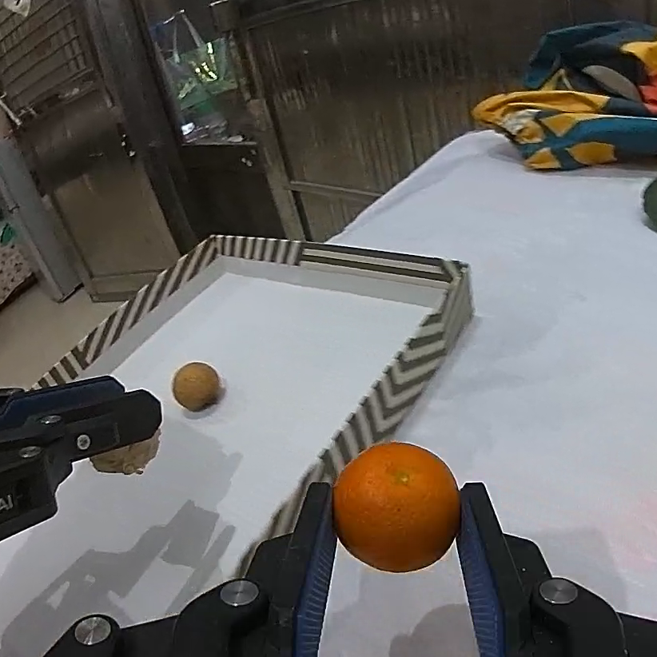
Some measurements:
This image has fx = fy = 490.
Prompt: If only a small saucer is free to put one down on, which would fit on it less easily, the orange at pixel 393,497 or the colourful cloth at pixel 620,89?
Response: the colourful cloth

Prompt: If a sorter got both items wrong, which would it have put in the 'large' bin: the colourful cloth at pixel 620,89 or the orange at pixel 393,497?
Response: the orange

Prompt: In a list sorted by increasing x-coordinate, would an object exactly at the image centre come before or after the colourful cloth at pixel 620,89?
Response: before

